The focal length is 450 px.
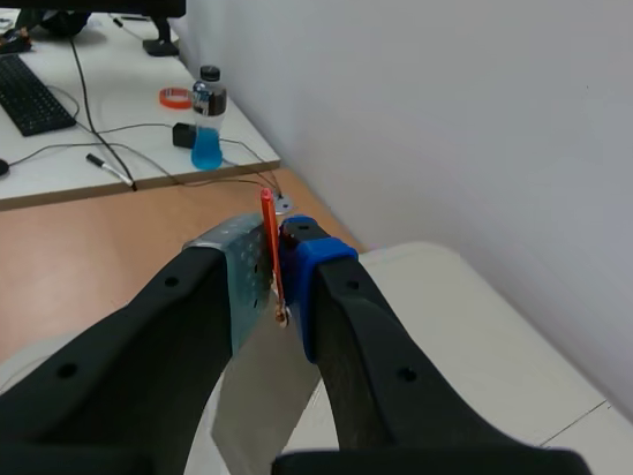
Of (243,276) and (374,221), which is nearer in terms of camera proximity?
(243,276)

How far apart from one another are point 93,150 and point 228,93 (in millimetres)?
463

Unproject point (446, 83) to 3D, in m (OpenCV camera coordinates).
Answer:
(0.188, -0.223, 0.643)

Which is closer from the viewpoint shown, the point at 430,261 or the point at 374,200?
the point at 430,261

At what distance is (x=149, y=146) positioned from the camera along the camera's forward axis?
103.1 cm

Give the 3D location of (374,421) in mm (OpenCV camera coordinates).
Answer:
(8, 25, 63)

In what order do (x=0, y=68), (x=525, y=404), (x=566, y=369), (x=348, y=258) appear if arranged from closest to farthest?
(x=348, y=258)
(x=525, y=404)
(x=566, y=369)
(x=0, y=68)

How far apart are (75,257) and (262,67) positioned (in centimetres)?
62.7

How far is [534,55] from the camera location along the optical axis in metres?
0.525

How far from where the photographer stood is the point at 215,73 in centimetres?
89.0

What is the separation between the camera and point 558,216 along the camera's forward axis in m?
0.550

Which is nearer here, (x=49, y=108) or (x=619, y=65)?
(x=619, y=65)

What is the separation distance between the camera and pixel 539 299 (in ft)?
1.972

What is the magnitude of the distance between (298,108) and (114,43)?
2.671ft

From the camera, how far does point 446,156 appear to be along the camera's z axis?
67.8cm

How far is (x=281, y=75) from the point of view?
1.031 metres

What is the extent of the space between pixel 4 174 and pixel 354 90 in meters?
0.700

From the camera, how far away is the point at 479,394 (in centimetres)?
45.1

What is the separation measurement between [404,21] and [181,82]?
0.827 m

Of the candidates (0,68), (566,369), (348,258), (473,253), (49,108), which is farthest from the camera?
(0,68)

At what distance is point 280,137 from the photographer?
1.107m

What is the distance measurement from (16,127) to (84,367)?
1157 millimetres

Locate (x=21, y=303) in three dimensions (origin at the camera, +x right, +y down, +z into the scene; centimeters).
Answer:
(-44.7, 10.0, 68.3)
